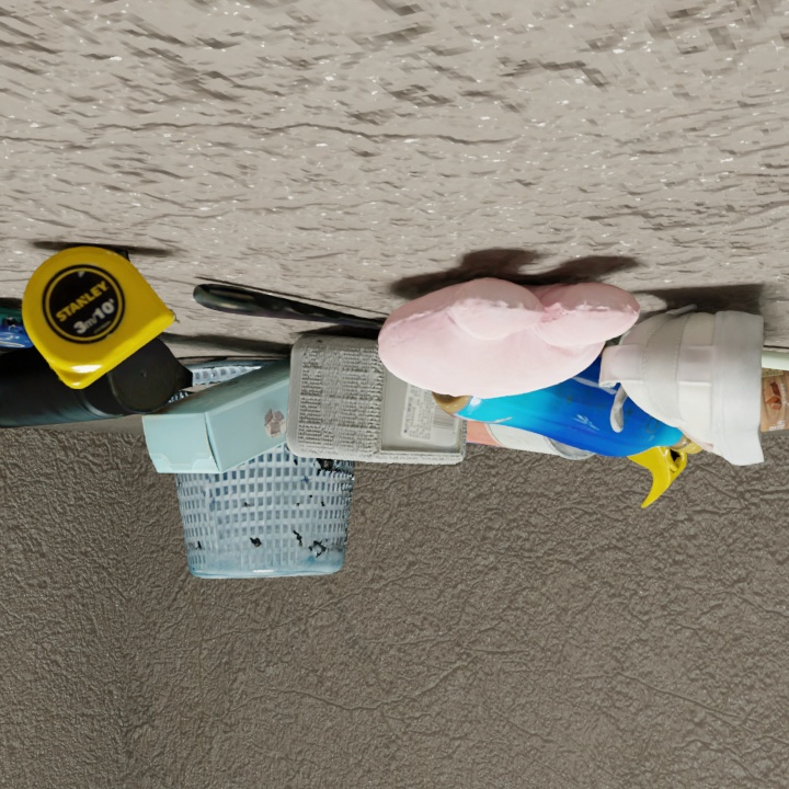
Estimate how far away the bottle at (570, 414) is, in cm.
67.5
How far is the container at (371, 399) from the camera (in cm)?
70.3
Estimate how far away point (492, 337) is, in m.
0.489
